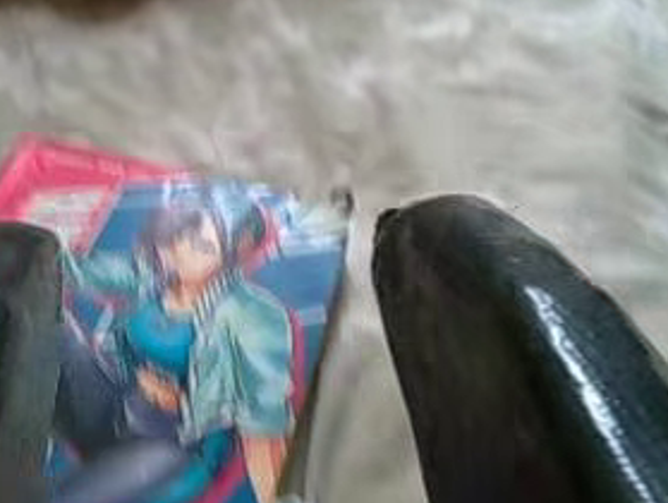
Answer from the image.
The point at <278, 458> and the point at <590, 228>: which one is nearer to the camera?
The point at <278, 458>

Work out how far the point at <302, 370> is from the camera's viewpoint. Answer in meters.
0.334 meters

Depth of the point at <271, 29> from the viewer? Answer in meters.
0.501 meters

